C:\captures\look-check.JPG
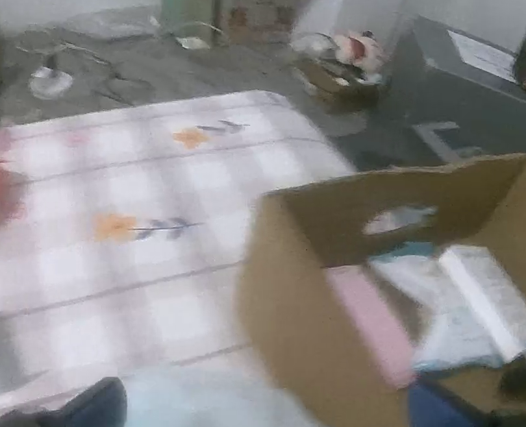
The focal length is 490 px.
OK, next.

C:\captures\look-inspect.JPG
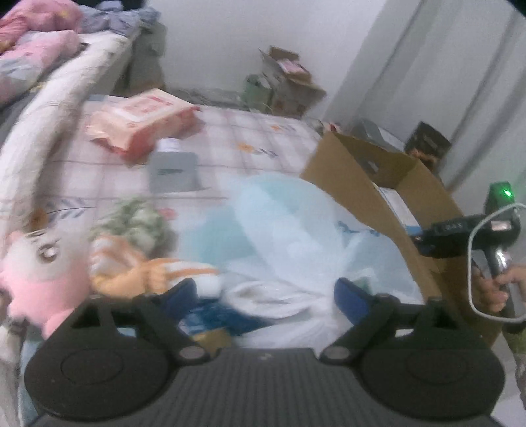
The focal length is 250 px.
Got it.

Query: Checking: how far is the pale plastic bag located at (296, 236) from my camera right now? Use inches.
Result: Approximately 7.8in.
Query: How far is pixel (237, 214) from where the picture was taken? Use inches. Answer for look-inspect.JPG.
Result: Approximately 9.1in.
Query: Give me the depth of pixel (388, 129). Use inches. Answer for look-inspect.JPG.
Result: Approximately 55.1in.
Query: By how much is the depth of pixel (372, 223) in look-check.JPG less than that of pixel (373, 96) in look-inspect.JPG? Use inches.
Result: 43.3in.
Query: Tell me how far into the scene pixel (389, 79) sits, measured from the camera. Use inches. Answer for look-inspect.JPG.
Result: Approximately 51.5in.
